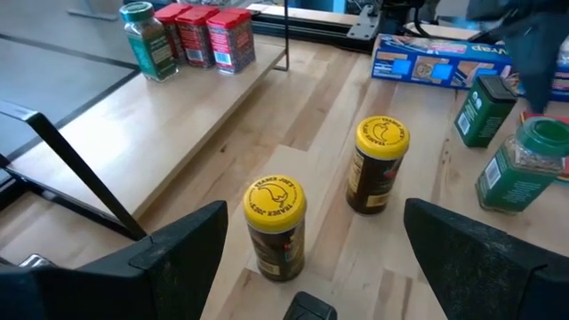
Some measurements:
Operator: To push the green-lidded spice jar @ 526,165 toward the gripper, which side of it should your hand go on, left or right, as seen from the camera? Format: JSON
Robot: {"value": "right"}
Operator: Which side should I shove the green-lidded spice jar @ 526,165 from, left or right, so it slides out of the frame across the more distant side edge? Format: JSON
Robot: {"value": "right"}
